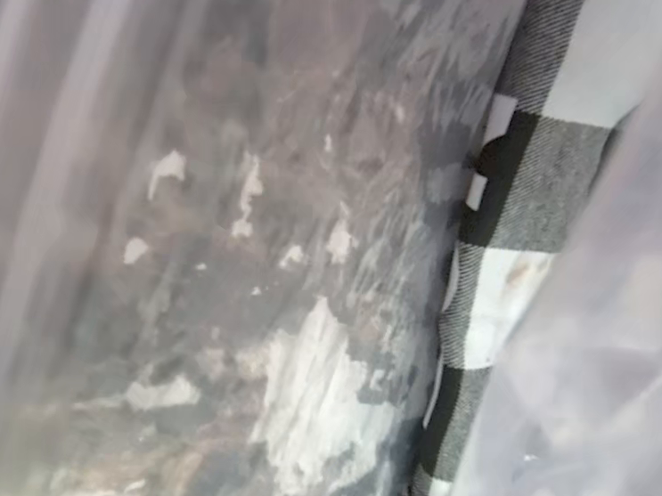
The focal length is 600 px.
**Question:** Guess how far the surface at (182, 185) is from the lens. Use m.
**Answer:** 0.138 meters

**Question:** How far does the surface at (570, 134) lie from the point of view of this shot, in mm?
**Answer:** 213 millimeters

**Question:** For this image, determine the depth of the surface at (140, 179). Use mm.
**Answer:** 130 millimeters

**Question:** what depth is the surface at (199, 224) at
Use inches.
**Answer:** 5.6 inches

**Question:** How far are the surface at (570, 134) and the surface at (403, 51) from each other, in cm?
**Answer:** 6.7 centimeters

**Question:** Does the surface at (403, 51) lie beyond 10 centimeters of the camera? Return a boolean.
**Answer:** True

